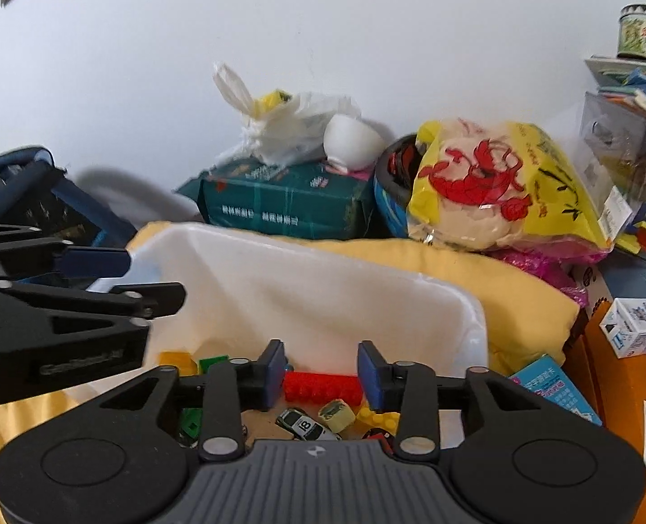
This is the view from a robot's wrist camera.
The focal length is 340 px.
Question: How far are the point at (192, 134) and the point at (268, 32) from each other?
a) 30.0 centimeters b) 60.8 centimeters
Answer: a) 30.0 centimeters

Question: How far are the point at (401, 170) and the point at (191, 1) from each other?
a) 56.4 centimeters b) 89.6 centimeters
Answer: a) 56.4 centimeters

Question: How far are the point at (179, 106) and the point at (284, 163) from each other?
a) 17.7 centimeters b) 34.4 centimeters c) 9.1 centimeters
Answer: b) 34.4 centimeters

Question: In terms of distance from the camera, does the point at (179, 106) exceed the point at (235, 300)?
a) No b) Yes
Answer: b) Yes

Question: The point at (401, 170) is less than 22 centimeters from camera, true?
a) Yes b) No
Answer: b) No

